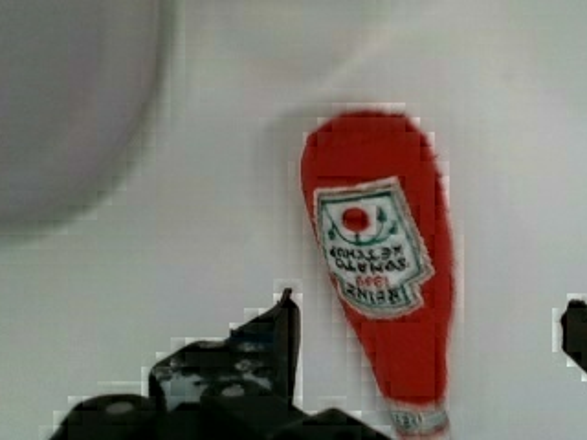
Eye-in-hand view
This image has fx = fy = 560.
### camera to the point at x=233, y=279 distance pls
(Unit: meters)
Estimated at 0.30 m.

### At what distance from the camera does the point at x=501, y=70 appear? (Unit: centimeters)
Its depth is about 29 cm.

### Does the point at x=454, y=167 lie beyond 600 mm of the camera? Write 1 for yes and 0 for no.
0

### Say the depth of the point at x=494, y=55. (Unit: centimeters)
Estimated at 29 cm.

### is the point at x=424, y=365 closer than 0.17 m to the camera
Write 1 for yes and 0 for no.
0

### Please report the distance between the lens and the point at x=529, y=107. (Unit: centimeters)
I'd say 29 cm.

